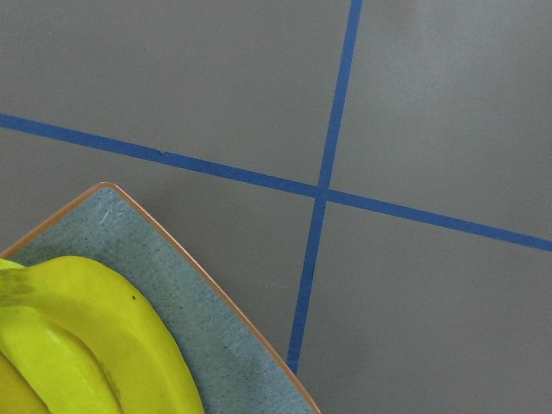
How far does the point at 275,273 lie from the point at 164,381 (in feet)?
0.387

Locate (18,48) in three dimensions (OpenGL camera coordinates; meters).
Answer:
(-0.197, 0.122, -0.304)

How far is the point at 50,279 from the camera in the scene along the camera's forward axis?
0.207 metres

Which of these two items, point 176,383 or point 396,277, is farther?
point 396,277

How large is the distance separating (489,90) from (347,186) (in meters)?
0.173

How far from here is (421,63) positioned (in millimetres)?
368

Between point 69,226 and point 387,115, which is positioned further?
point 387,115

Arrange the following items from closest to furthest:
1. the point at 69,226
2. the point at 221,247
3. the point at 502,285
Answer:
1. the point at 69,226
2. the point at 221,247
3. the point at 502,285

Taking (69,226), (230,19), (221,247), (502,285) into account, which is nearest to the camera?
(69,226)

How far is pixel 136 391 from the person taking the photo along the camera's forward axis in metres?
0.235

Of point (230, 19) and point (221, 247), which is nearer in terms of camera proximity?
point (221, 247)

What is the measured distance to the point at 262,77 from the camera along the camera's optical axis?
33.8 centimetres

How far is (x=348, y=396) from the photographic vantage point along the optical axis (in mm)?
325

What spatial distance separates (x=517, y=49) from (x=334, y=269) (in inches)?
11.18

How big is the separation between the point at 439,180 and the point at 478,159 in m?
0.046

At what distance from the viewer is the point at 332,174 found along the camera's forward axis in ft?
1.119

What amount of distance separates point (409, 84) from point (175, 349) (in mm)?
295

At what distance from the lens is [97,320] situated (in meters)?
0.224

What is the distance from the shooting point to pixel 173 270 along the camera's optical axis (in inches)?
10.04

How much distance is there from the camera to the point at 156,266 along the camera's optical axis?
0.255 metres

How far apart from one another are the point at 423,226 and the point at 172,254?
220mm

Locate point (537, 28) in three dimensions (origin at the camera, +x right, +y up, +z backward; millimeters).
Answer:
(261, 180, -397)

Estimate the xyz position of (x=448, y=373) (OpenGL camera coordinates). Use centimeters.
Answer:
(14.8, -14.1, -34.3)
